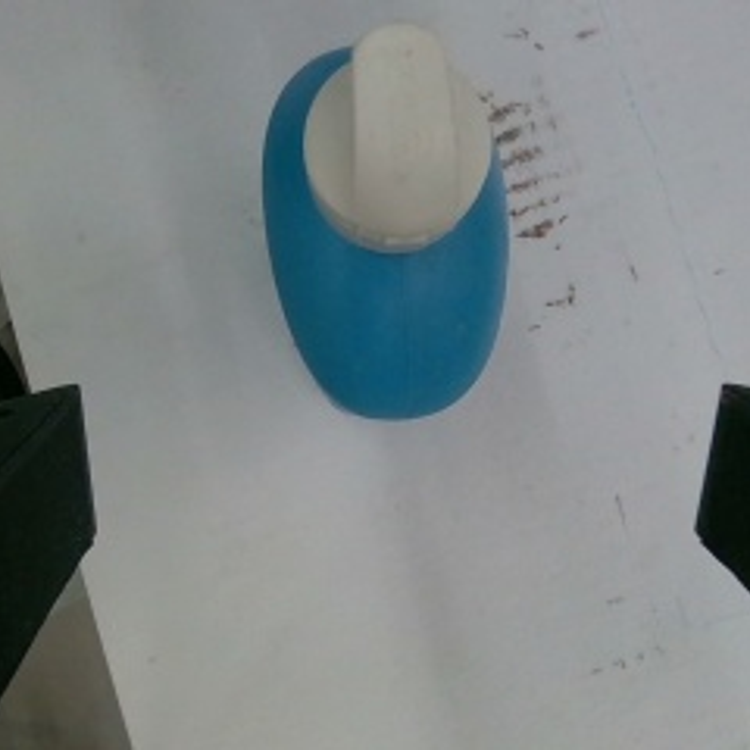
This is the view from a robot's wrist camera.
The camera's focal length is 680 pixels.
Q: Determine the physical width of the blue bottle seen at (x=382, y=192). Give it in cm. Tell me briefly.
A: About 5.0 cm across.
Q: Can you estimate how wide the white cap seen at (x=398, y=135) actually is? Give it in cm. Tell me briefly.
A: Something like 3.1 cm.
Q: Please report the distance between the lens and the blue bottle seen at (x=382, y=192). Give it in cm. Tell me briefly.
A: Roughly 11.3 cm.
